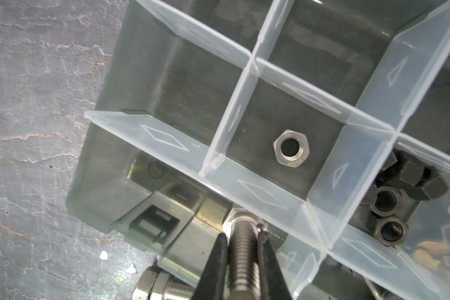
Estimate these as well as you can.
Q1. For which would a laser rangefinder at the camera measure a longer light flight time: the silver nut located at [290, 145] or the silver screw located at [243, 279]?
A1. The silver nut.

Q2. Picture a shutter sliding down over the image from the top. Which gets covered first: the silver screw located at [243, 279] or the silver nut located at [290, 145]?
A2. The silver nut.

